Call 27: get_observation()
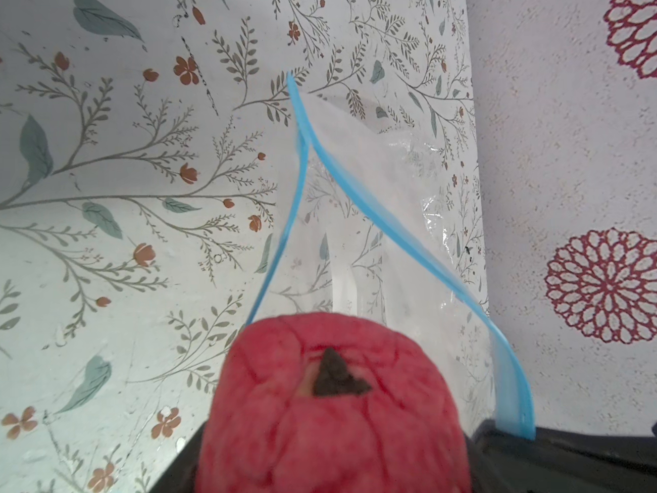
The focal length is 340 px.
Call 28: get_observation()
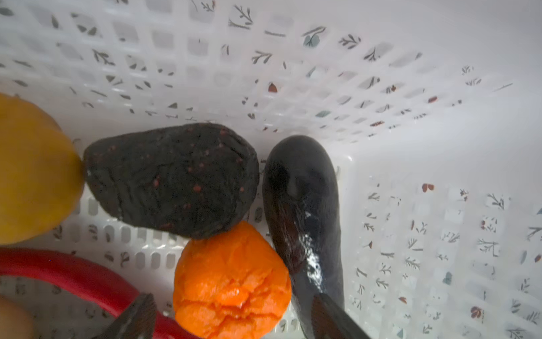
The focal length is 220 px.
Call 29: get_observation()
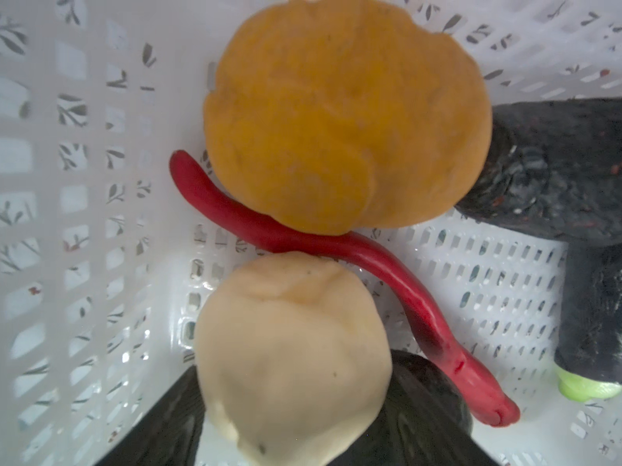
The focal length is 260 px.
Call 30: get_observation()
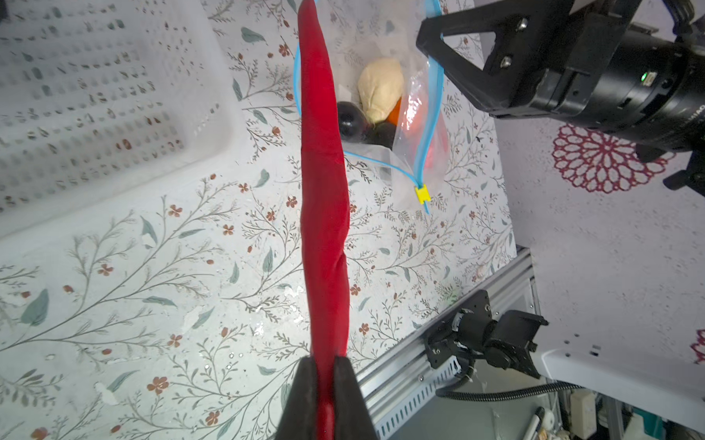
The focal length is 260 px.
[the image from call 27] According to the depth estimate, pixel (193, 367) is 21.3 centimetres from the camera.
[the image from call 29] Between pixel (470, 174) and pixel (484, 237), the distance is 9.7 centimetres.
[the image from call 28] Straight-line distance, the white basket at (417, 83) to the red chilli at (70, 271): 17.6 centimetres.
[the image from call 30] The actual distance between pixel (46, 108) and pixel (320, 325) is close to 34.0 centimetres.
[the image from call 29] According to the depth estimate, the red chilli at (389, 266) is 12.0 centimetres from the camera.
